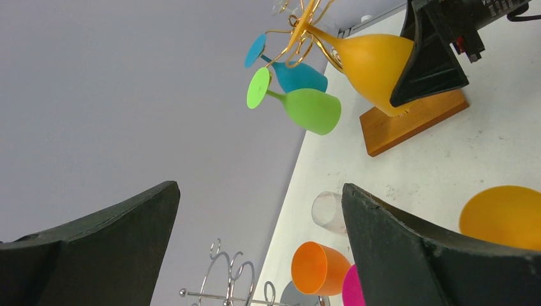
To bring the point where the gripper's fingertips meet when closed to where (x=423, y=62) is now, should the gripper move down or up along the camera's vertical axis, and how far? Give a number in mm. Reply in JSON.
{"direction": "up", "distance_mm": 114}

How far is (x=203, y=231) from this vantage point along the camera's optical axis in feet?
2.36

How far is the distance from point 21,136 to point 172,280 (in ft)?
1.46

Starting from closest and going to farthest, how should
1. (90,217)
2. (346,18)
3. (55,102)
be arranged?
1. (90,217)
2. (55,102)
3. (346,18)

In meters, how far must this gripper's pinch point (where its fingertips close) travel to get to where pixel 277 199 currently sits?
0.71

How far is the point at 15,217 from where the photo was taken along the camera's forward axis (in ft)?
1.68

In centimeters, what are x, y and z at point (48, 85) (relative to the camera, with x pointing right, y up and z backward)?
(-43.5, 14.0, -53.8)

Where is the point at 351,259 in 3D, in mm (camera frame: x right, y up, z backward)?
(174, -217, -581)

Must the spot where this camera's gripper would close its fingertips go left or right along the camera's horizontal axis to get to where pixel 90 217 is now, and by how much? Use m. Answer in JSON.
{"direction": "left", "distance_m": 0.056}

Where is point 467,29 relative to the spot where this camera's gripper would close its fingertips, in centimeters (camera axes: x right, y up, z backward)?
(19.7, 14.0, -11.4)

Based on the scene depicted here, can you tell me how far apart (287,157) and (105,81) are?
0.53 m

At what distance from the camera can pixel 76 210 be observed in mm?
566

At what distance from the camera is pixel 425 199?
506 mm

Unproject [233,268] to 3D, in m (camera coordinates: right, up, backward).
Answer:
(-0.100, -0.314, -0.770)

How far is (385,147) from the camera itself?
23.90 inches

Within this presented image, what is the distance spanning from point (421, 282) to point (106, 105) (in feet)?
2.20

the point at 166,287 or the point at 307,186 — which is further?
the point at 307,186

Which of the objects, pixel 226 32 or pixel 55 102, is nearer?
pixel 55 102

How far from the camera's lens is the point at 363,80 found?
336 mm

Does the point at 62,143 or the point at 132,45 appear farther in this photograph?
the point at 132,45

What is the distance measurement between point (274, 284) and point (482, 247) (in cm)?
75.1

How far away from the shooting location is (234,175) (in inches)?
30.26

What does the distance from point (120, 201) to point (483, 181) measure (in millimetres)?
703

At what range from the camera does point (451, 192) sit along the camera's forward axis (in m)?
0.47

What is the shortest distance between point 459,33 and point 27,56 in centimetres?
69.9

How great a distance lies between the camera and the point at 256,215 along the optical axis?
0.81m

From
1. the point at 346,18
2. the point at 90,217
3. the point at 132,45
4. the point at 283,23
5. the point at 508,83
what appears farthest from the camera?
the point at 346,18
